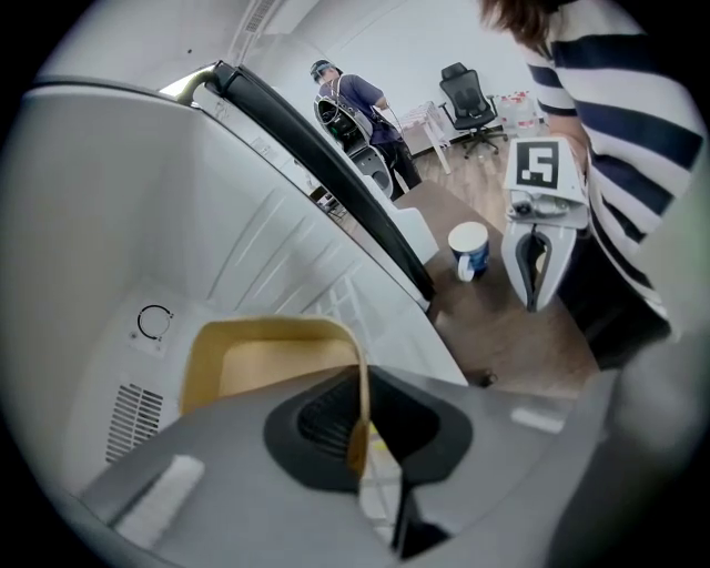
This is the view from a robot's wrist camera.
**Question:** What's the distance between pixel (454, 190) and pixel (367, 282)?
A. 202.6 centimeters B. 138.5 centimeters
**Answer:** A

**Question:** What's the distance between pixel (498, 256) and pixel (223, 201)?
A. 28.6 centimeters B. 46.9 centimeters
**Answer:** B

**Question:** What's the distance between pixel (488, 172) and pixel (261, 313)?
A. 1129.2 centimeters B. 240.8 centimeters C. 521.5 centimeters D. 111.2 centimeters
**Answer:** B

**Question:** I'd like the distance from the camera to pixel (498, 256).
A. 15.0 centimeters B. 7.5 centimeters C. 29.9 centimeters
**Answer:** C

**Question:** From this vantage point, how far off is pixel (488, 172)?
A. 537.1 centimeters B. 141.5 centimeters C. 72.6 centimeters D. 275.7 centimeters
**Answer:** B

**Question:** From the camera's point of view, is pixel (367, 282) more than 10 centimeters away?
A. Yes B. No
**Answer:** A

